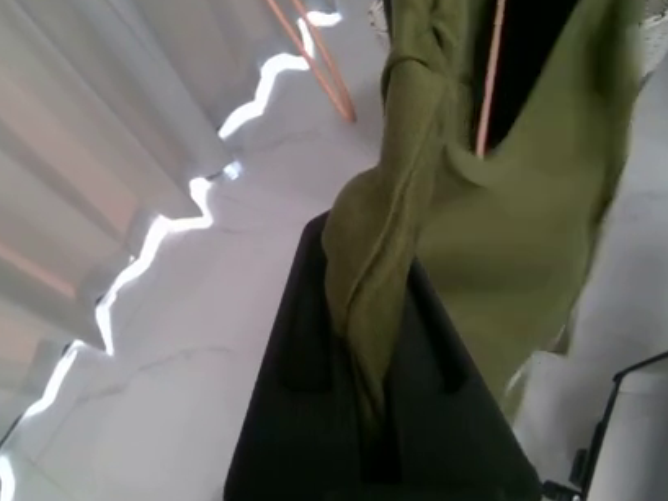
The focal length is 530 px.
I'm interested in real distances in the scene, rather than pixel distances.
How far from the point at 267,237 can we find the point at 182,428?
49.0 centimetres

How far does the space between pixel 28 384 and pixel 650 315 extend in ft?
4.398

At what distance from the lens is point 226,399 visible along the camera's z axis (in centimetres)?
116.2

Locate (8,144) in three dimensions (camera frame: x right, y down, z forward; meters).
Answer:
(-0.625, -0.204, 0.973)

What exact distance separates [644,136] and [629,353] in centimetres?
49.4

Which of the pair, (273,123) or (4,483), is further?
(273,123)

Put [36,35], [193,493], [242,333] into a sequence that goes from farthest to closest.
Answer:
[242,333], [193,493], [36,35]

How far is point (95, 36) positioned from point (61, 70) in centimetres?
9.7

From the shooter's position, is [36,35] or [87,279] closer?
[36,35]

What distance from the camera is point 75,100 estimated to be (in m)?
1.047

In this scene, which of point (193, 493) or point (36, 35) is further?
point (193, 493)

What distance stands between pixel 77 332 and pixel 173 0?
0.786 m

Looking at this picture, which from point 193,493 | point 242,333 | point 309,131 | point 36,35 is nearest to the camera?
point 36,35

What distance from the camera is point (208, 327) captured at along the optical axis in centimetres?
125.3

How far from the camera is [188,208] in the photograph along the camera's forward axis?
53.79 inches

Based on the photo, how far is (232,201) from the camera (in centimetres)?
141.1

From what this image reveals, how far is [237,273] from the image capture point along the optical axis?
130.5 centimetres

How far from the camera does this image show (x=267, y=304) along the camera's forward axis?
49.05 inches

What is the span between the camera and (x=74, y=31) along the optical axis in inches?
38.49

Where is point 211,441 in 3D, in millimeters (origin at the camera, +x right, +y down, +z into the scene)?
(-263, 410, 1125)

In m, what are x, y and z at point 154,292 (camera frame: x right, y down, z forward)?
(-0.460, 0.109, 1.332)

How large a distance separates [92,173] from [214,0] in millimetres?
512

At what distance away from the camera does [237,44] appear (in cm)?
138.7
